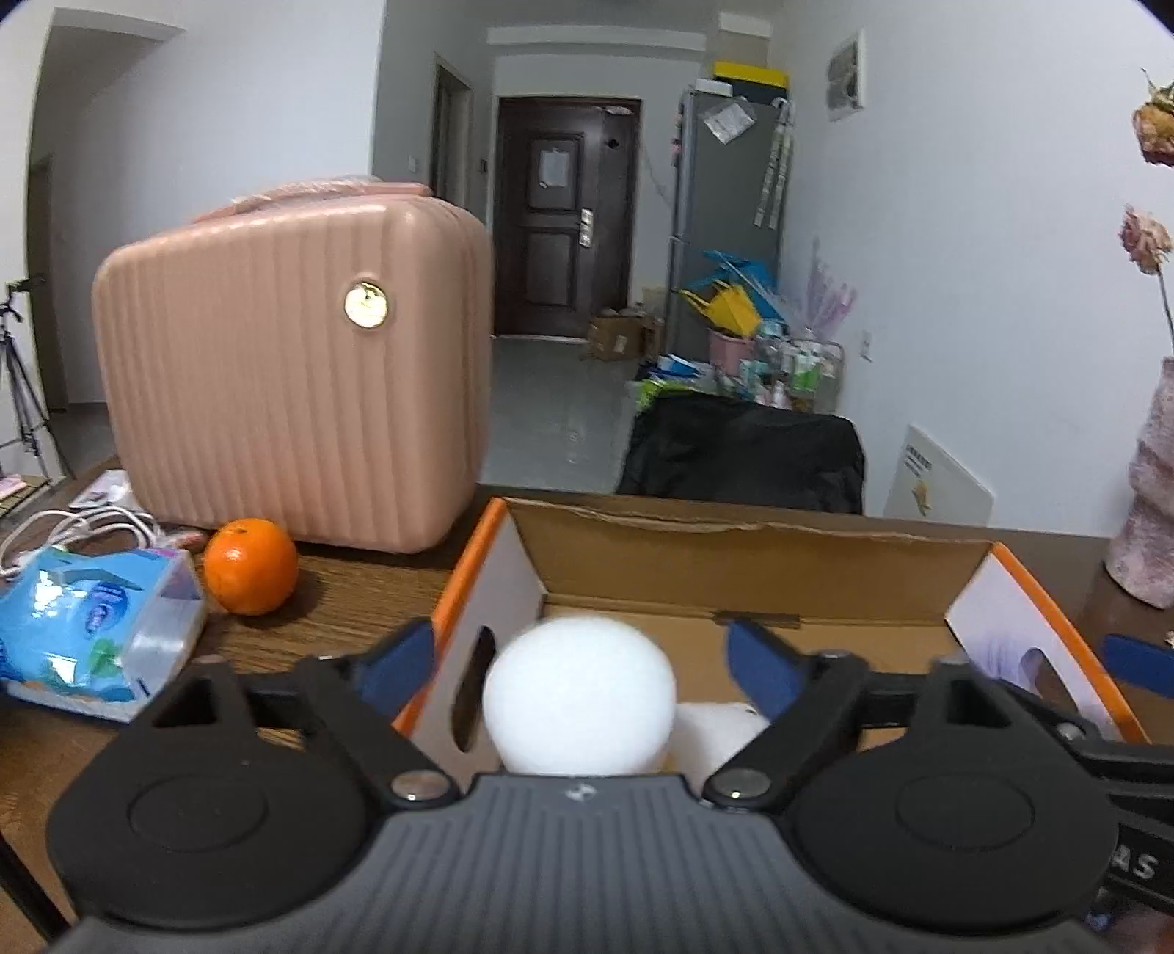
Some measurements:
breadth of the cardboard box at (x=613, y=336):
415 millimeters.
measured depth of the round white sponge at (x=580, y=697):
153 millimeters.
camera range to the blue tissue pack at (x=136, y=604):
208 millimeters.
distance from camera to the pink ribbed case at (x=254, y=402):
299 millimeters.
